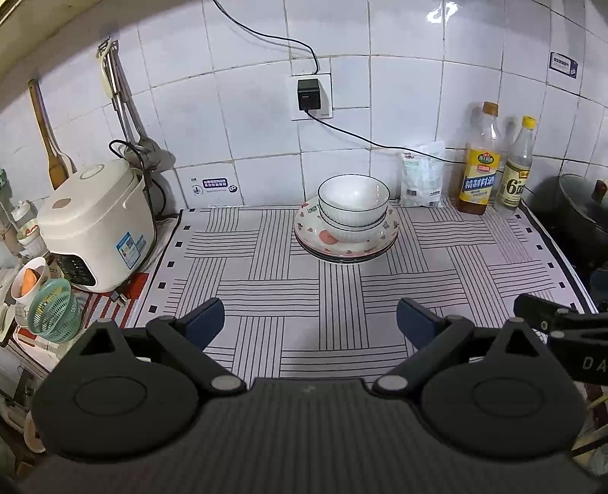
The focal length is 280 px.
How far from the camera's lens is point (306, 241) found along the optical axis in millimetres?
509

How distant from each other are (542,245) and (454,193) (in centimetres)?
26.5

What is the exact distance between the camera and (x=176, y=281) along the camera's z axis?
1.680 ft

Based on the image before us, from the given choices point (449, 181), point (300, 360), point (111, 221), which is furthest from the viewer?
point (449, 181)

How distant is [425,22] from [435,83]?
0.13 m

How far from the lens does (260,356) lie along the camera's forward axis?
1.277ft

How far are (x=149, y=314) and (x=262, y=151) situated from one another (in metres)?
0.40

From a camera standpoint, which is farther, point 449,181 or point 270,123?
point 449,181

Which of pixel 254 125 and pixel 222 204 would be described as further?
pixel 222 204

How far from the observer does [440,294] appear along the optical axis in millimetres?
437

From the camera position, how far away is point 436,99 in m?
0.49

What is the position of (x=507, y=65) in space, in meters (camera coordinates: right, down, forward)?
(0.436, -0.365, 0.414)

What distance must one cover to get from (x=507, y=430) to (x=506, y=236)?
63.3cm

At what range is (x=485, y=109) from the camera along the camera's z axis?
45.0 cm

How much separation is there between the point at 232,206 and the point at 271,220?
4.76 inches

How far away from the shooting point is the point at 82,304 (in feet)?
1.55

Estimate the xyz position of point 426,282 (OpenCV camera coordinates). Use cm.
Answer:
(20.9, 8.3, 46.0)

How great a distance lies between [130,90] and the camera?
476mm

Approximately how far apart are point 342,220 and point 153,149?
1.529 feet

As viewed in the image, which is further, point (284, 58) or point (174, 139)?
point (174, 139)

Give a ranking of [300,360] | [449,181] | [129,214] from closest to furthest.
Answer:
[300,360] → [129,214] → [449,181]

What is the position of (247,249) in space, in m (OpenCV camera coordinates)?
(-0.118, 0.030, 0.564)

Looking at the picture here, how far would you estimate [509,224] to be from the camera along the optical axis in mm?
548
